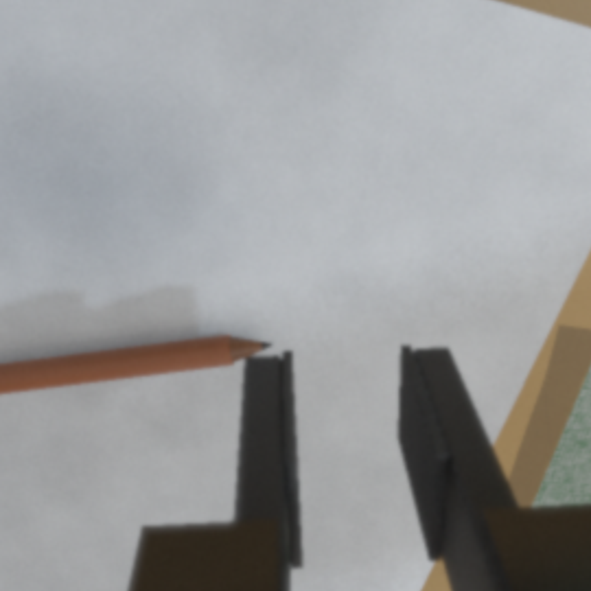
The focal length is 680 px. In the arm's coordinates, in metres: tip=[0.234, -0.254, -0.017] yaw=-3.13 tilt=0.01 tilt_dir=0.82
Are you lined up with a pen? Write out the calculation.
Pen: pixel (12, 377)
Where the gripper would land: (326, 259)
Gap right in the picture ≈ -0.088 m
Gap up in the picture ≈ -0.028 m
Picture right, in the arm's axes = (cos(yaw), sin(yaw)) = (cos(-3.13), sin(-3.13)) = (-1.000, -0.012)
Picture up, in the arm's axes = (-sin(yaw), cos(yaw)) = (0.012, -1.000)
Move = gap right * picture right + gap up * picture up = -0.088 * (-1.000, -0.012) + (-0.028) * (0.012, -1.000) = (0.088, 0.029) m
Goal = tip + move = (0.234, -0.254) + (0.088, 0.029) = (0.322, -0.225) m
Distance to move = sqrt(0.088^2 + 0.029^2) = 0.093 m
Lined up (within 0.02 m)? 0.093 >= 0.02, so no
